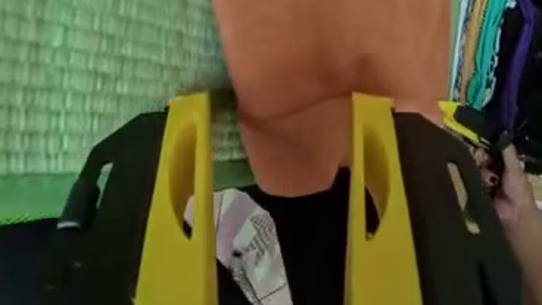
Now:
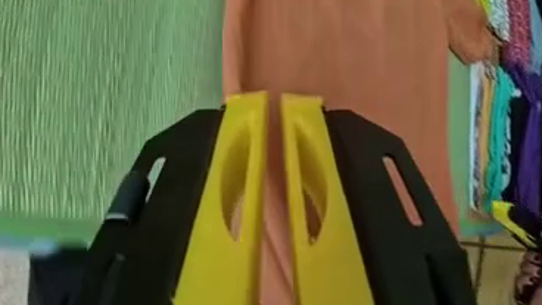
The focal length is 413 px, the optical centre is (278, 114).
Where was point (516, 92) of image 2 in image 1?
[511, 3]
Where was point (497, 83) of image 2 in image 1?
out of view
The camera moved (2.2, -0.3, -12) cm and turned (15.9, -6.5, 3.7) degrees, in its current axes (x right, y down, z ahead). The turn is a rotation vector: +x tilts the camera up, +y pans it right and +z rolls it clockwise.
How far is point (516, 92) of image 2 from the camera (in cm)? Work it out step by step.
Same point in image 1: (511, 3)
Lens distortion: too large to triangulate
Depth by eye ≈ 96.2 cm
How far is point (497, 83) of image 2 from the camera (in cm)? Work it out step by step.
Same point in image 1: out of view, so can't triangulate
Depth by eye ≈ 97.0 cm
